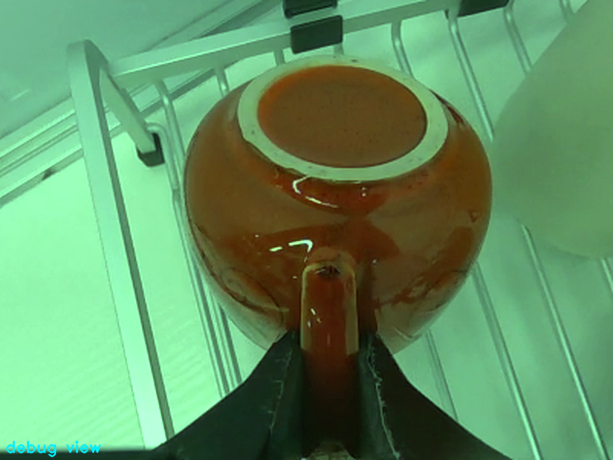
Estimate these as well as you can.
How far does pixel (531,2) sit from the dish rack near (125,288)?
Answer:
23.9 cm
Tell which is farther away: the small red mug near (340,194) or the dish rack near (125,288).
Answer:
the dish rack
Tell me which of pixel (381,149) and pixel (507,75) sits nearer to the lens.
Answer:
pixel (381,149)
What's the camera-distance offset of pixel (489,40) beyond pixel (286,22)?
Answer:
7.4 cm
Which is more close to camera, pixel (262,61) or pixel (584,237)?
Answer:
pixel (584,237)
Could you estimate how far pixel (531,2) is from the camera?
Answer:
29.4 cm
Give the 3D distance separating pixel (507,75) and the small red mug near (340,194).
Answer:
18.7 cm
